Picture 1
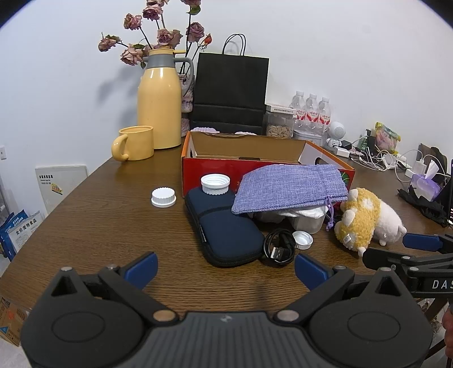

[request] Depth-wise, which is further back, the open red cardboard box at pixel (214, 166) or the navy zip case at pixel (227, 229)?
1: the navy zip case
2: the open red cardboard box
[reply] 2: the open red cardboard box
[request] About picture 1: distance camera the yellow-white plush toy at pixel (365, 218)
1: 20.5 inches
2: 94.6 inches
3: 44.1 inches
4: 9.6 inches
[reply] 4: 9.6 inches
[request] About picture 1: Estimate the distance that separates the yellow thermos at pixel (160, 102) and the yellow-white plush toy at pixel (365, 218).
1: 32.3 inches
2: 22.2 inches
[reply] 2: 22.2 inches
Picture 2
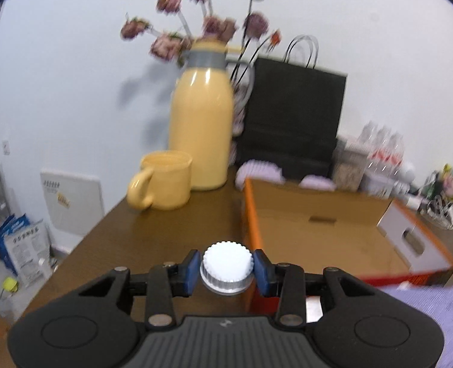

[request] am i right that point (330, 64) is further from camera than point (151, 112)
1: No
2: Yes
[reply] 1: No
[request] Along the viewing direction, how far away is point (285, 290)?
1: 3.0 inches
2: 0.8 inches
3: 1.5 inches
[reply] 1: 3.0 inches
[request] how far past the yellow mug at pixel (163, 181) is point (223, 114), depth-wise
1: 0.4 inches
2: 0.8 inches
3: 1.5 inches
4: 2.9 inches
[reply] 4: 2.9 inches
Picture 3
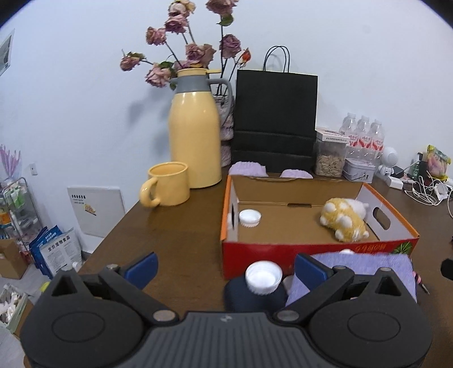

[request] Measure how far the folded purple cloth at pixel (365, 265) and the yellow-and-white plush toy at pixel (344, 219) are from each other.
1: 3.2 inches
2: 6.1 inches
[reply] 2: 6.1 inches
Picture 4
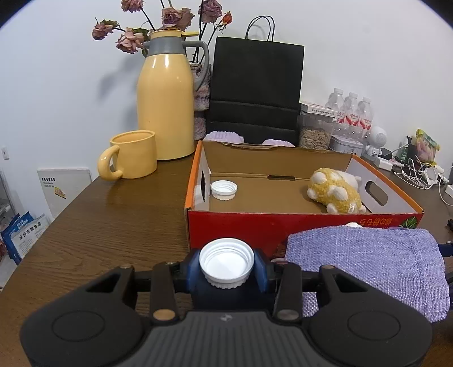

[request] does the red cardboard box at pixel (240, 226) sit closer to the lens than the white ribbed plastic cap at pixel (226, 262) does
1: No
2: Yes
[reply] 1: No
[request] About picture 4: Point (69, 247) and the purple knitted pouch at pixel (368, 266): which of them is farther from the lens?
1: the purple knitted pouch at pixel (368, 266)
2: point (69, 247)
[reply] 2: point (69, 247)
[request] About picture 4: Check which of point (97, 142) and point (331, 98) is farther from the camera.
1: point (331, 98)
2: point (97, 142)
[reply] 2: point (97, 142)
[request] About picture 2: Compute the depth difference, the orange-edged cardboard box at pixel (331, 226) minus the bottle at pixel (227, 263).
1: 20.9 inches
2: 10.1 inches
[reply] 2: 10.1 inches
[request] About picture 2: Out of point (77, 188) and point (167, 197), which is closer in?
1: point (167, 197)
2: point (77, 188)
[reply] 1: point (167, 197)
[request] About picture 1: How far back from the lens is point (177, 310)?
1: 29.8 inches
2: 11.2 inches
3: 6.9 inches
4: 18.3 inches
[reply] 3: 6.9 inches
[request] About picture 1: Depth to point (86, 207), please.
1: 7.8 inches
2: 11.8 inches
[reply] 2: 11.8 inches
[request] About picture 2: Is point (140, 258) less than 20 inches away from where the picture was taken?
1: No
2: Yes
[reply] 2: Yes
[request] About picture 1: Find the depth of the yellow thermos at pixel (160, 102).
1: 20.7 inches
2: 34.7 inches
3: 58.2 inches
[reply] 1: 20.7 inches
